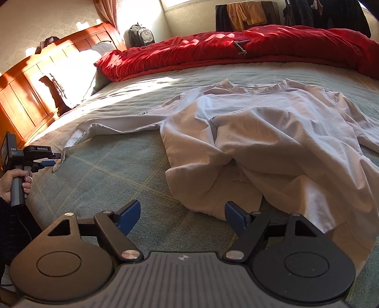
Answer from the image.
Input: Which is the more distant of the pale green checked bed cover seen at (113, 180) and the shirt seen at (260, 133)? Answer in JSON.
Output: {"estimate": "pale green checked bed cover"}
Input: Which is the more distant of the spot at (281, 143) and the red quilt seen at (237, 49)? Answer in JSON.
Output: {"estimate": "red quilt seen at (237, 49)"}
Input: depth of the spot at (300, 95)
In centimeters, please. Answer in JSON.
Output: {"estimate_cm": 33.5}
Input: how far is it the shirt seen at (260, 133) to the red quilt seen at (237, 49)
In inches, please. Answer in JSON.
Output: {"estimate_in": 25.4}
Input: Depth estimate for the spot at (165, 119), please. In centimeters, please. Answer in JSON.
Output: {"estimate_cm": 38.7}
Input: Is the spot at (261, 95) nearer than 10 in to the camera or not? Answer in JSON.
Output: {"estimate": false}
